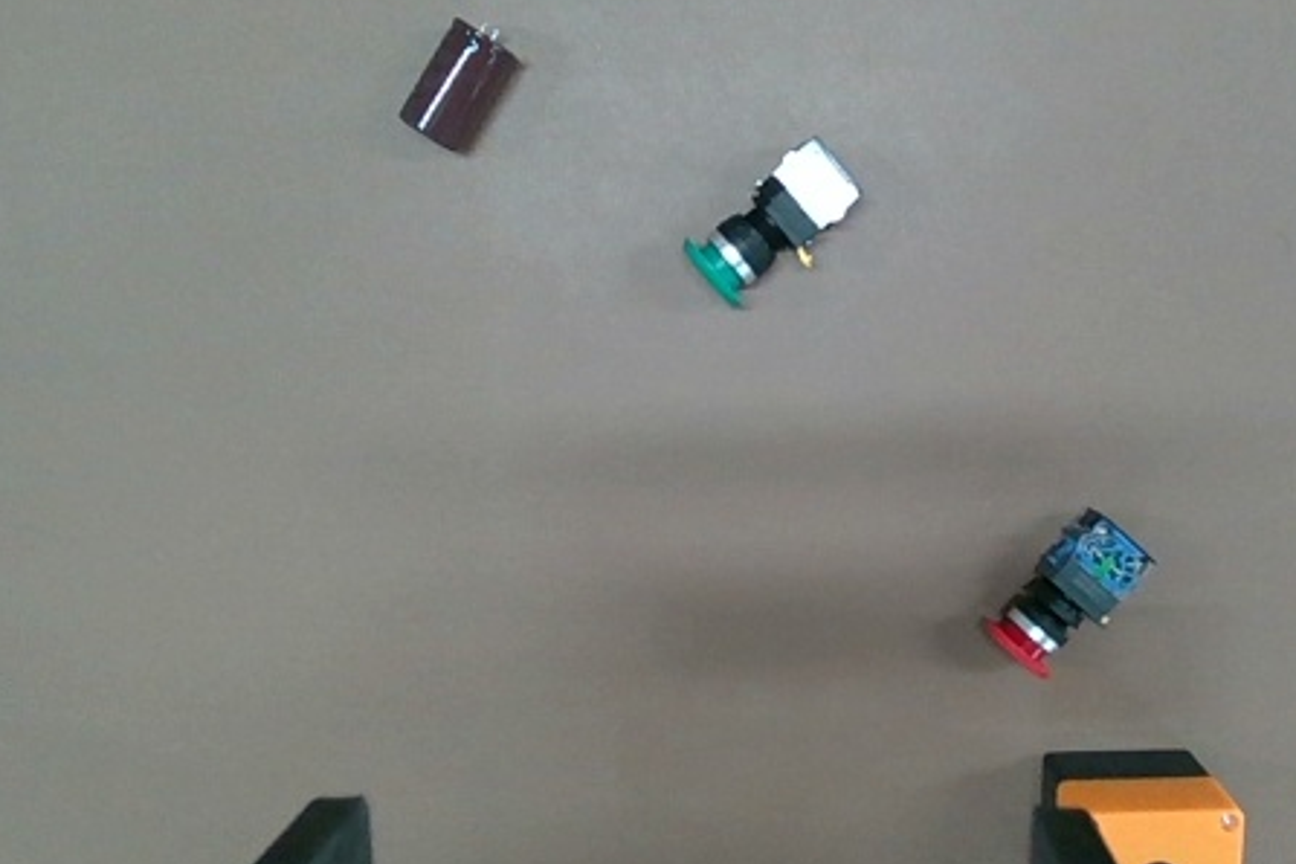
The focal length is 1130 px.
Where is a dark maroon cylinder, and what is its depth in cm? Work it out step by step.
Pixel: (459, 91)
Edge pixels: (431, 136), (494, 32)
Size in pixels = √((494 - 431)² + (136 - 32)²) = 122 px
True size ≈ 5.3 cm
Depth = focal length · true size / size in pixels = 1130 · 5.3 / 122 = 49.1 cm
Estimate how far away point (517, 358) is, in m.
0.531
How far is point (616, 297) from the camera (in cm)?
52.6
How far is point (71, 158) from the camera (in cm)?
51.5
